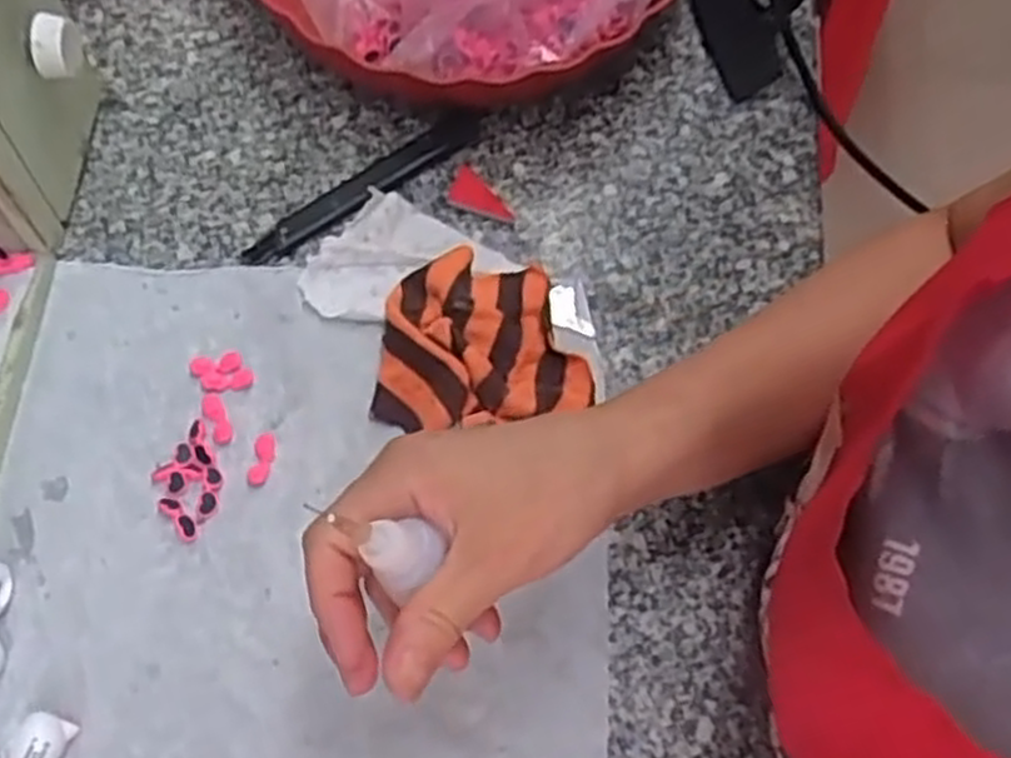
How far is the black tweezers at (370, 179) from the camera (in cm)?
47.7
